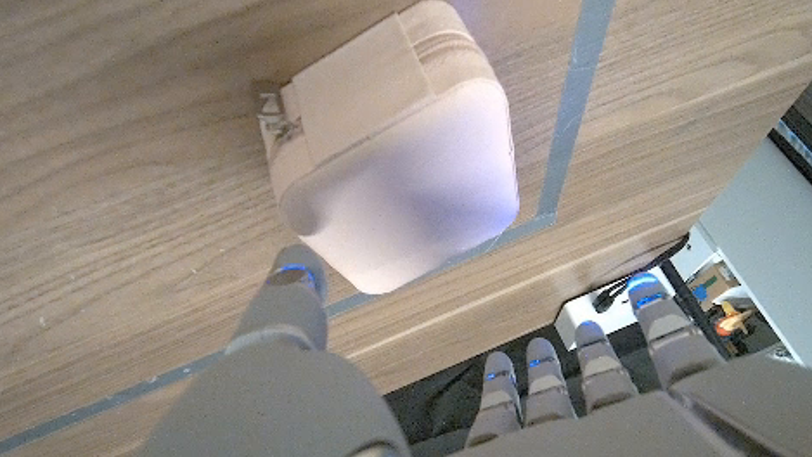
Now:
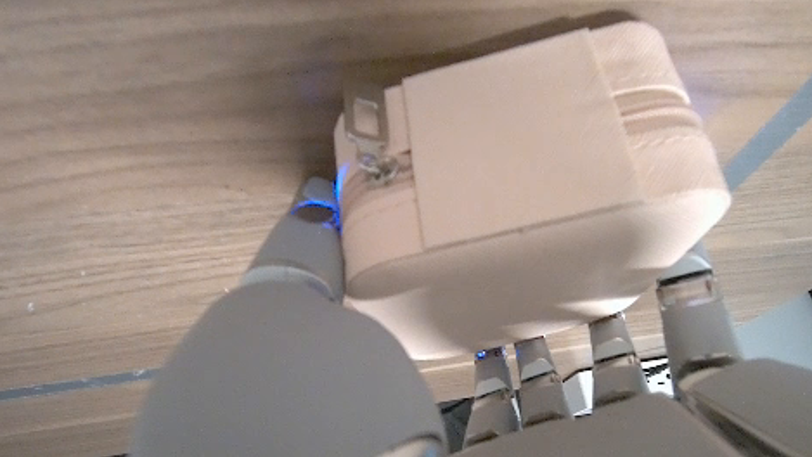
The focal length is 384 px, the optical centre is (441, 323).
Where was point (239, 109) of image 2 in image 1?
[138, 87]
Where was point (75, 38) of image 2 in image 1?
[2, 57]
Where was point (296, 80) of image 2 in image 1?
[171, 50]
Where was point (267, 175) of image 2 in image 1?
[183, 143]
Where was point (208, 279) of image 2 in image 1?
[174, 262]
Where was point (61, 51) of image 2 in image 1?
out of view
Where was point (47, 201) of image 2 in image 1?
[24, 209]
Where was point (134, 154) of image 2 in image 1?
[75, 149]
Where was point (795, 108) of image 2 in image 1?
out of view
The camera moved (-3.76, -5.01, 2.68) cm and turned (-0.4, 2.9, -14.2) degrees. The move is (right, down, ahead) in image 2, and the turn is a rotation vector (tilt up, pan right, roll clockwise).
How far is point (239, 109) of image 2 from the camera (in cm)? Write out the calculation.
Match in image 1: (138, 87)
Lens distortion: small, but non-square pixels can throw off triangulation
Estimated depth ≈ 10.6 cm
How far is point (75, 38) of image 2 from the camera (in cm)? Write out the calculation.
Match in image 1: (2, 57)
Lens distortion: small, but non-square pixels can throw off triangulation
Estimated depth ≈ 8.4 cm
